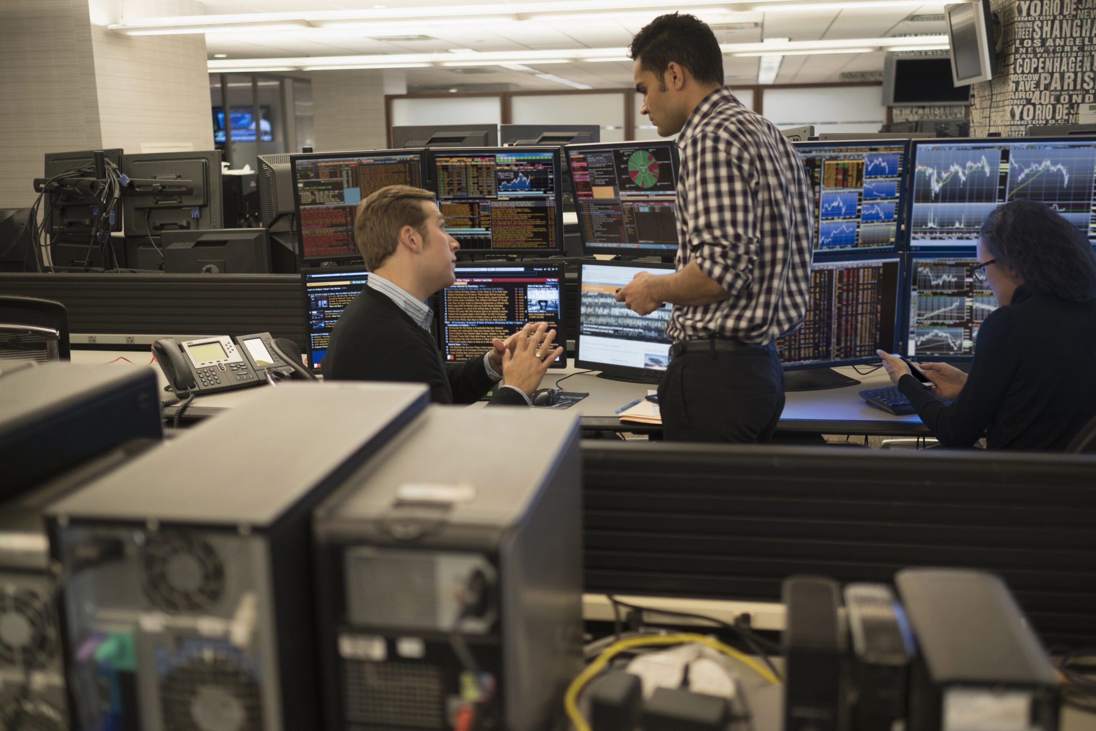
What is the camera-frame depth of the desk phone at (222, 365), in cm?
245.7
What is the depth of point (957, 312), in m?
2.535
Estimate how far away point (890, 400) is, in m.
2.266
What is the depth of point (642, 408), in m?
2.223
